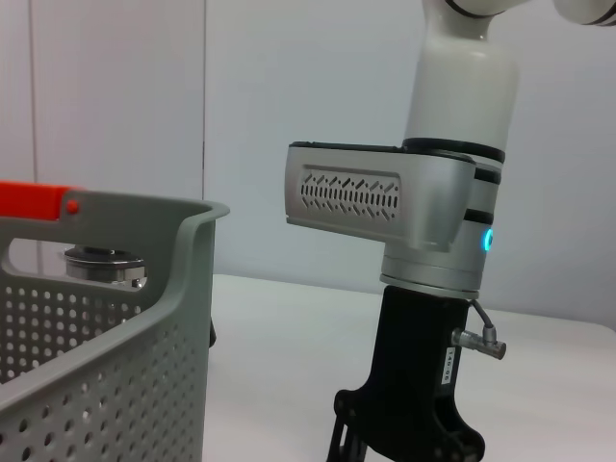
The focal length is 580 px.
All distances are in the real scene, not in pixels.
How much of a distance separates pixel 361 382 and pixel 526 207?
376 millimetres

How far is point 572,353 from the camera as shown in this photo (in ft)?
2.23

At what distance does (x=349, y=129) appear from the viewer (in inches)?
33.33

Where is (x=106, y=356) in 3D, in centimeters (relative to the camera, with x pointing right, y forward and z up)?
(-7.3, 22.0, -4.5)

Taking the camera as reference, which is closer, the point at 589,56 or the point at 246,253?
the point at 589,56

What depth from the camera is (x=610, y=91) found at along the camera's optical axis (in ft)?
2.42

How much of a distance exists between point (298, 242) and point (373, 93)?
0.25 meters

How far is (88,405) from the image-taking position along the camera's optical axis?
22.3 centimetres

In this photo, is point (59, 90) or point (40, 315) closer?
point (40, 315)

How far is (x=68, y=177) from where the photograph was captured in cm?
62.1

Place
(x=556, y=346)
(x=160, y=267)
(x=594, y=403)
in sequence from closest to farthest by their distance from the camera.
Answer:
(x=160, y=267) → (x=594, y=403) → (x=556, y=346)

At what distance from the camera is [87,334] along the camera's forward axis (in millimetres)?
397

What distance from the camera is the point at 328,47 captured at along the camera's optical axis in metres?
0.84

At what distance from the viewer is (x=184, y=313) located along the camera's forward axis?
0.970 feet

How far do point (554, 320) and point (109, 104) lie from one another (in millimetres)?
632

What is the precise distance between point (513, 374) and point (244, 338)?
29.1 cm

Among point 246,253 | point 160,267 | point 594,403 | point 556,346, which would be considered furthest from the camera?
point 246,253

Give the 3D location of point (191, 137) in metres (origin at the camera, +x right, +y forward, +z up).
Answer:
(-0.166, 0.878, 0.147)

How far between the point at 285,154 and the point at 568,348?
46.4 cm

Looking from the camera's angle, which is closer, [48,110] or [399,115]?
[48,110]

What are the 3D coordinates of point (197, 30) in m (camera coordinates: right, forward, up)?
(-0.154, 0.869, 0.302)

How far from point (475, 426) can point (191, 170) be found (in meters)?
0.56

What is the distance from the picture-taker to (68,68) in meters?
0.61
